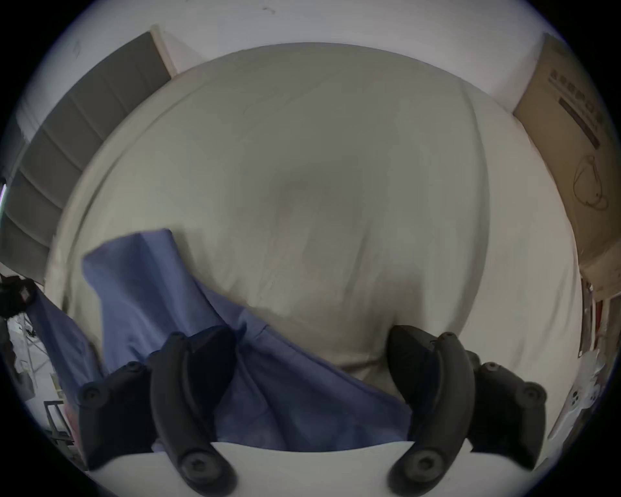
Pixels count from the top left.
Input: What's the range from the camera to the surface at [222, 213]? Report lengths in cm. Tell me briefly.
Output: From the lens, the surface at [222, 213] is about 7.6 cm away.
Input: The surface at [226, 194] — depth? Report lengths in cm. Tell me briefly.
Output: Seen from the camera, the surface at [226, 194] lies at a depth of 7.9 cm.
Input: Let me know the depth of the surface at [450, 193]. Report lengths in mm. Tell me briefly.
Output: Relative to the camera, the surface at [450, 193] sits at a depth of 72 mm.
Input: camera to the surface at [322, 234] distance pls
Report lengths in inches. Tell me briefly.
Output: Relative to the camera, the surface at [322, 234] sits at a depth of 2.8 in.
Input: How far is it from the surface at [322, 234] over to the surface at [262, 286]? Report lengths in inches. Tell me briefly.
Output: A string stretched from the surface at [322, 234] to the surface at [262, 286] would measure 1.2 in.
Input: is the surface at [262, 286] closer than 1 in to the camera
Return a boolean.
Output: False
